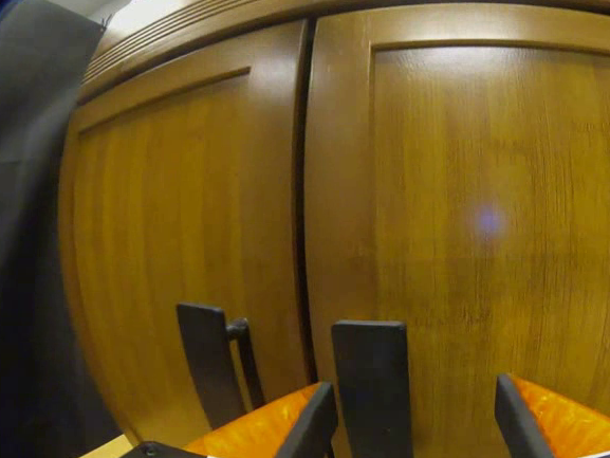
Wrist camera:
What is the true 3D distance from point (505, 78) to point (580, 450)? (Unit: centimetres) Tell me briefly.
The straight-line distance between point (505, 78) and point (580, 450) is 18 cm.

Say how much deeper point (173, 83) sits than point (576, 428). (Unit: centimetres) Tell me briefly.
How much farther point (173, 83) is than point (576, 428) from the camera: 15 cm.

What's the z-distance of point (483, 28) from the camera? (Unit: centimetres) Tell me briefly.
Point (483, 28) appears at a camera distance of 13 cm.

